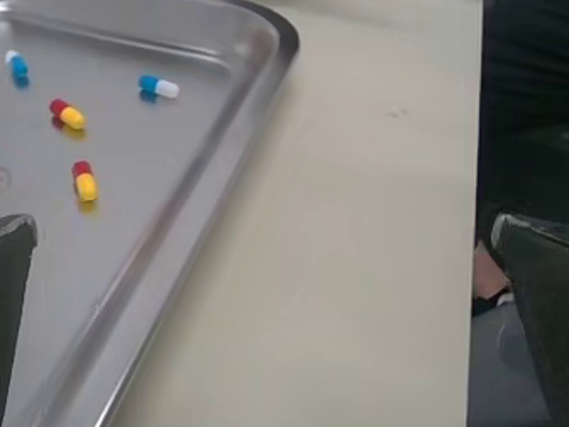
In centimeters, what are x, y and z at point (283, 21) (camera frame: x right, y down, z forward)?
(-0.1, -9.3, 32.3)

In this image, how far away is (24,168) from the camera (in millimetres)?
258

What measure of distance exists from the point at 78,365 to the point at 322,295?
0.274 feet

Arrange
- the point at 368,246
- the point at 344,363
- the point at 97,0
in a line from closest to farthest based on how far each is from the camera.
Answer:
1. the point at 344,363
2. the point at 368,246
3. the point at 97,0

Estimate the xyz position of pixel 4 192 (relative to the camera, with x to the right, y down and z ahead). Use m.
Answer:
(-0.107, -0.008, 0.246)

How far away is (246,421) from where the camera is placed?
0.192 meters

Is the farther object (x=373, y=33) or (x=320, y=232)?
(x=373, y=33)

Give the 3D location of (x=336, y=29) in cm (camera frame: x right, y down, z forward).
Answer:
(2.9, -10.5, 38.1)

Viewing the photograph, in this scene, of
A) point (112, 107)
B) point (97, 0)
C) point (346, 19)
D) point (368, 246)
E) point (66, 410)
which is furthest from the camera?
point (346, 19)

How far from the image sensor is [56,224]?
237 millimetres

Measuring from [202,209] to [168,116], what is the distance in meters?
0.092

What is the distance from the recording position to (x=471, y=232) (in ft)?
0.870

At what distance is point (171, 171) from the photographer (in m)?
0.267

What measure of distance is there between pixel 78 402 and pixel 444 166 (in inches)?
7.51

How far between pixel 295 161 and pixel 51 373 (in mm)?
137

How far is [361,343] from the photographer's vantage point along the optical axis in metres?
0.218

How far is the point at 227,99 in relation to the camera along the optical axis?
308mm

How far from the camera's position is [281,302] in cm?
22.6

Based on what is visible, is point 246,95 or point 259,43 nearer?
point 246,95

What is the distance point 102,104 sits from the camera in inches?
11.73

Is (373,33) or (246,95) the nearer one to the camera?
(246,95)

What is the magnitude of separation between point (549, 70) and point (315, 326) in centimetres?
94.6

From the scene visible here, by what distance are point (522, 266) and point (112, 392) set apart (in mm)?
104
